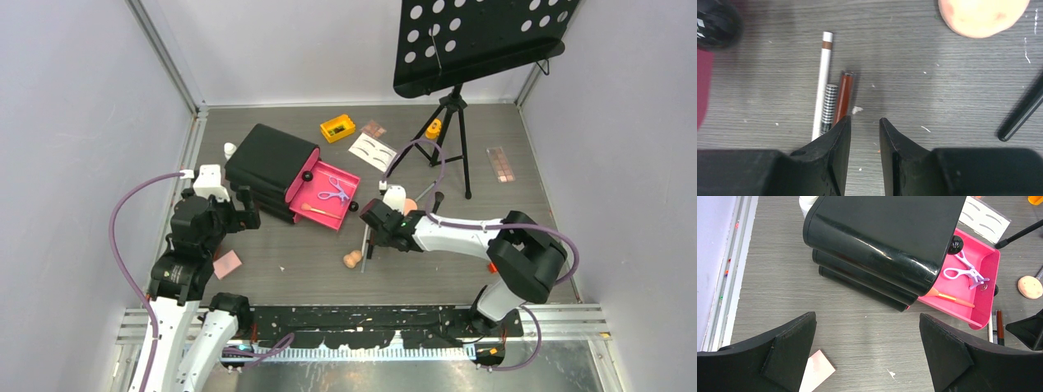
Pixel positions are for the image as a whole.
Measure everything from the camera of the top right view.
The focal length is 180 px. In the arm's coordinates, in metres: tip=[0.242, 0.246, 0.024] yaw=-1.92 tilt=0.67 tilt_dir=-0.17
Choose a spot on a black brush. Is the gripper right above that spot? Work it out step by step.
Black brush: pixel (1023, 116)
Spot straight below the gripper: (866, 116)
Offset right in the picture: about 0.132 m
Offset up in the picture: about 0.005 m
Picture right, in the arm's axes = (cos(yaw), sin(yaw)) = (cos(-1.92), sin(-1.92)) = (-0.342, -0.940)
Picture up, in the arm's axes = (-sin(yaw), cos(yaw)) = (0.940, -0.342)
Move = offset right * picture right + offset up * picture up = 0.132 * (-0.342, -0.940) + 0.005 * (0.940, -0.342) = (-0.040, -0.126) m
Target = tip + move = (0.242, 0.246) + (-0.040, -0.126) = (0.202, 0.120) m
Distance to move = sqrt((-0.040)^2 + (-0.126)^2) = 0.132 m
Lined up (within 0.02 m)? 0.132 >= 0.02, so no
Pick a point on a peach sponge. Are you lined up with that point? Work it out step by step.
Peach sponge: pixel (982, 13)
Spot straight below the gripper: (866, 116)
Offset right in the picture: about 0.085 m
Offset up in the picture: about 0.082 m
Picture right, in the arm's axes = (cos(yaw), sin(yaw)) = (cos(-1.92), sin(-1.92)) = (-0.342, -0.940)
Picture up, in the arm's axes = (-sin(yaw), cos(yaw)) = (0.940, -0.342)
Move = offset right * picture right + offset up * picture up = 0.085 * (-0.342, -0.940) + 0.082 * (0.940, -0.342) = (0.048, -0.108) m
Target = tip + move = (0.242, 0.246) + (0.048, -0.108) = (0.290, 0.138) m
Distance to move = sqrt(0.048^2 + (-0.108)^2) = 0.118 m
Lined up (within 0.02 m)? 0.118 >= 0.02, so no
